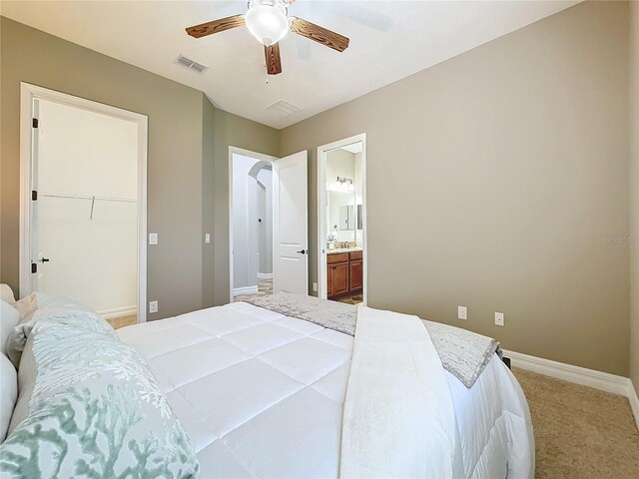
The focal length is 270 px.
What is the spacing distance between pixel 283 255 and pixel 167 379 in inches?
131

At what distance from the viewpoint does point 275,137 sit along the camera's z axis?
14.4ft

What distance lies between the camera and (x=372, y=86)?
3160mm

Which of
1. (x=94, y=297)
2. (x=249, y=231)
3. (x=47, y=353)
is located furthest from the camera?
(x=249, y=231)

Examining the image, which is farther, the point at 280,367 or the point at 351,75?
the point at 351,75

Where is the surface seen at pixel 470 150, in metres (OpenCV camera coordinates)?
(1.42, -0.84, 2.57)

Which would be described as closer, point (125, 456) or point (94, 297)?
point (125, 456)

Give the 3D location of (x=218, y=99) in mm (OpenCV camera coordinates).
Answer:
(-1265, -1752, 3416)

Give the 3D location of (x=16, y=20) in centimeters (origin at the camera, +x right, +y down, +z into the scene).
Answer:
(-243, -175, 219)

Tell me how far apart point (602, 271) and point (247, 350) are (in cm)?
251

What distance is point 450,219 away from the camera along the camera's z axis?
8.86 feet

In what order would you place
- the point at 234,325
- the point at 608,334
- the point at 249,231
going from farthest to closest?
the point at 249,231
the point at 608,334
the point at 234,325

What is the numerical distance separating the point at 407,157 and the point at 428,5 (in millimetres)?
1288

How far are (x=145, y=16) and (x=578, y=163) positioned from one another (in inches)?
138

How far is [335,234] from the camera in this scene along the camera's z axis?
231 inches

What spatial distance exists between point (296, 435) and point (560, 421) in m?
1.87

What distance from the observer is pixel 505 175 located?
7.80 feet

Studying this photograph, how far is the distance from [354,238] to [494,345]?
4.77 meters

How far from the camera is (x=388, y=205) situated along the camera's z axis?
316 cm

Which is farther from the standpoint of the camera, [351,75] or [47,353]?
[351,75]

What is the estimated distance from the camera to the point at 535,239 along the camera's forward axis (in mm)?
2234

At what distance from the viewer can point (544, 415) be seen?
1694 mm

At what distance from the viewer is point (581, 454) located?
1403 millimetres
